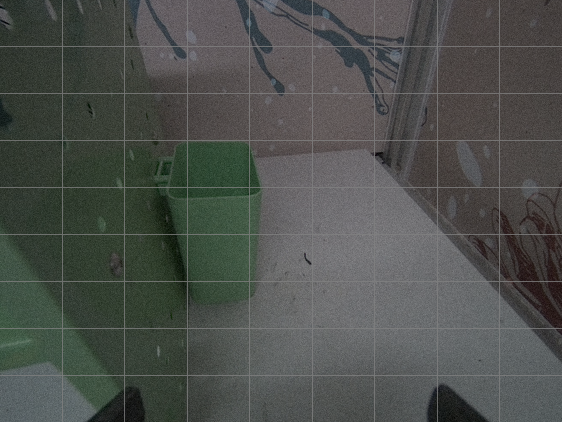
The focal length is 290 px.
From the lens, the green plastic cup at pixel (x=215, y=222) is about 188 mm away.
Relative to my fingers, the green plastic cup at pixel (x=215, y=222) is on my left.
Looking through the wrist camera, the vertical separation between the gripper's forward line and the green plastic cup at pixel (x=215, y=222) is 9 mm up.
